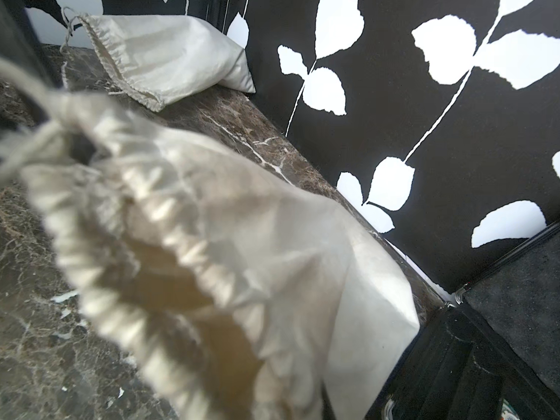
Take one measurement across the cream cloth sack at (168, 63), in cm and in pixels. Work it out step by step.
Actual size ~ 26.2 cm
Edges: (102, 63), (246, 63)
Size in the image = 246 - 102 = 144 px
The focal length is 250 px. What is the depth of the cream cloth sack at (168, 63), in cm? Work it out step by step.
Depth = focal length * actual size / size in the image = 250 * 26.2 / 144 = 45.5 cm
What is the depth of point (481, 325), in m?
0.33
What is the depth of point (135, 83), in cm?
40.0
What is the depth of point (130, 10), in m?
0.49
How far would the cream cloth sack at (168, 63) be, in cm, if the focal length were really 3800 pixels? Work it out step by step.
Depth = focal length * actual size / size in the image = 3800 * 26.2 / 144 = 691.4 cm
